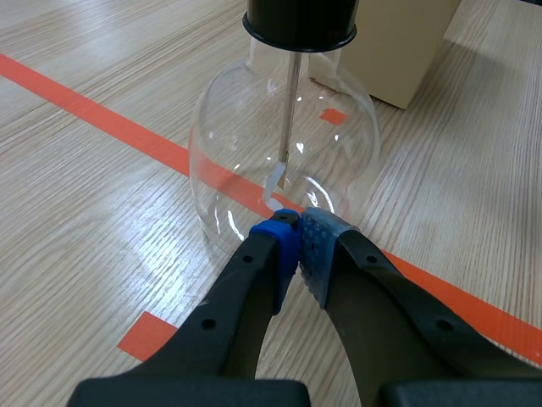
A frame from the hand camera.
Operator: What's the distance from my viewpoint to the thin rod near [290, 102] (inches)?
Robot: 4.7 inches.
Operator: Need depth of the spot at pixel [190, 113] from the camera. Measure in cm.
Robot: 26.0 centimetres.
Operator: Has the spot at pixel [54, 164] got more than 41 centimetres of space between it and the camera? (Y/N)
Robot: N.
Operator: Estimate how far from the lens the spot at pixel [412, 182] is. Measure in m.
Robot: 0.236 metres.
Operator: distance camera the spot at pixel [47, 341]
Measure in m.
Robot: 0.153 metres.
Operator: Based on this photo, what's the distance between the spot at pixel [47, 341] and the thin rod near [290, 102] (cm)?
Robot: 15.3 centimetres.
